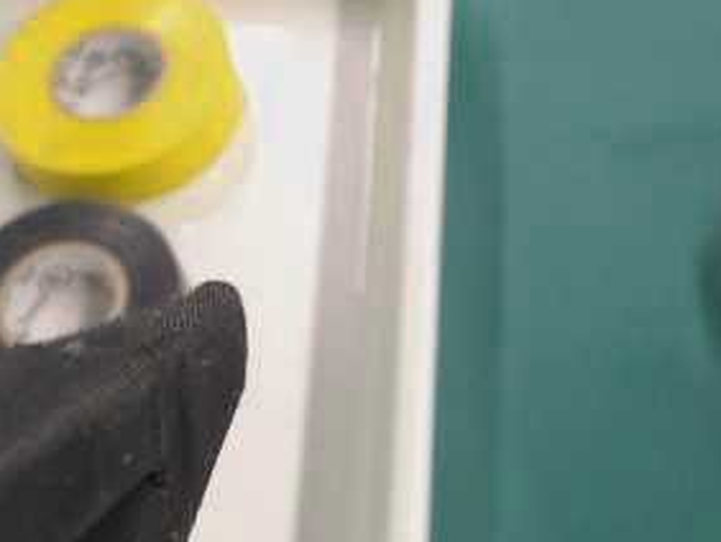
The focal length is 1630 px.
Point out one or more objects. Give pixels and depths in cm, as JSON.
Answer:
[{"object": "case", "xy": [387, 420], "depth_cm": 41.6}]

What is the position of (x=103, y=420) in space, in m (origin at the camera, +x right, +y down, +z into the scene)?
(-0.019, 0.011, 0.126)

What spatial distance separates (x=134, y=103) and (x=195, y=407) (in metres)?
0.351

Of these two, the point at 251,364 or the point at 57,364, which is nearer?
the point at 57,364

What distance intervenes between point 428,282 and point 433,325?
12 millimetres

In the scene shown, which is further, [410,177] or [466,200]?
[466,200]

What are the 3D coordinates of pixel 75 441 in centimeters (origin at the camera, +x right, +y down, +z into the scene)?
(-2.1, 1.2, 12.0)

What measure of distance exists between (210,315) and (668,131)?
1.130 ft

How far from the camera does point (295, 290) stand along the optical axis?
47.1 cm

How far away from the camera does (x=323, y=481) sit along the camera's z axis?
43.8cm

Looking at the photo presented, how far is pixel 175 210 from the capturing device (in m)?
0.492

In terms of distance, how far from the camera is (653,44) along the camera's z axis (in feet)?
1.635

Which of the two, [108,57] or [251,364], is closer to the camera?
[251,364]

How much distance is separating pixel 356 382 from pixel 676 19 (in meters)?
0.156

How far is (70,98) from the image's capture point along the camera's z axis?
496 mm

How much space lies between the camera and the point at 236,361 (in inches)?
6.56

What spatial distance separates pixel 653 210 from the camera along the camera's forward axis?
467 mm

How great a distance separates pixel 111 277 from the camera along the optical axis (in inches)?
18.16
